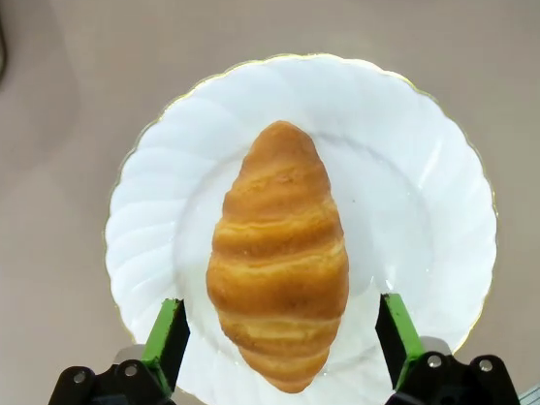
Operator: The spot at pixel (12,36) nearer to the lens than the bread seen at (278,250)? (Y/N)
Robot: N
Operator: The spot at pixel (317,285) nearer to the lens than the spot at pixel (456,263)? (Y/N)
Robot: Y
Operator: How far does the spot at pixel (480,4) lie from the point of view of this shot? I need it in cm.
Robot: approximately 15.3 cm
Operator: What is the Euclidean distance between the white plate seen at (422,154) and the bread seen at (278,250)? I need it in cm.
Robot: approximately 8.7 cm
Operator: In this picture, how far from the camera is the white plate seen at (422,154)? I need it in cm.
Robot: approximately 16.3 cm
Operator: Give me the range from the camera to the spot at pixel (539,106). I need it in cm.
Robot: approximately 16.3 cm
